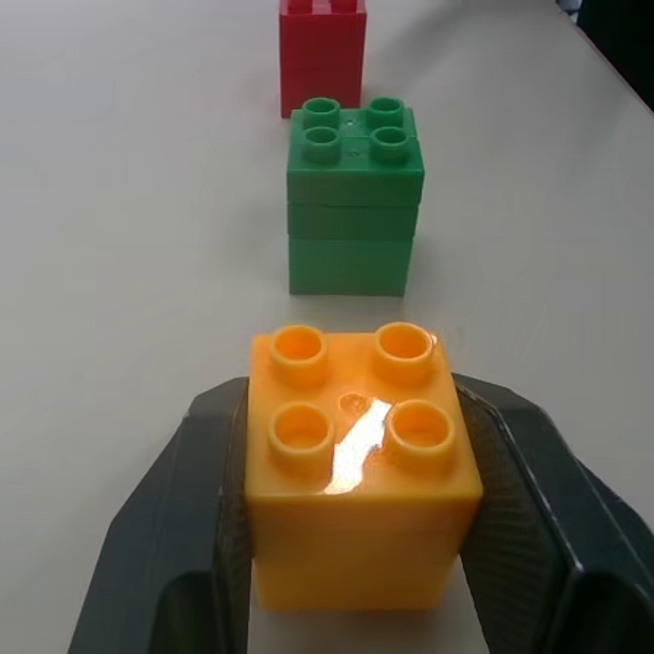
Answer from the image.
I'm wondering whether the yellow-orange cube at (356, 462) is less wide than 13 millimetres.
no

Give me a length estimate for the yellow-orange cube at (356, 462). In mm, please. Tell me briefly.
43 millimetres end to end.

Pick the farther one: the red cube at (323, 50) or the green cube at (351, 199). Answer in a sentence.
It's the red cube.

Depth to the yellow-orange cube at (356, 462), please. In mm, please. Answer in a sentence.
I'd estimate 76 millimetres.

